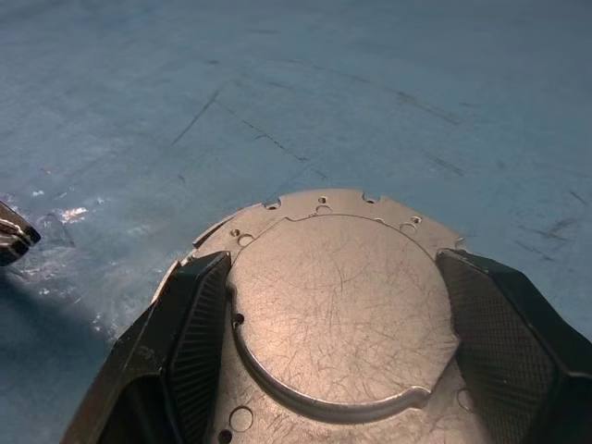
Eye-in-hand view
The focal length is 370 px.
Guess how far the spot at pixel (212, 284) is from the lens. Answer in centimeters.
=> 8.6 centimeters
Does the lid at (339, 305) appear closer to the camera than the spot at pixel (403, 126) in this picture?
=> yep
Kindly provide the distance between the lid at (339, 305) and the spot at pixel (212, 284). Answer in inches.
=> 1.2 inches
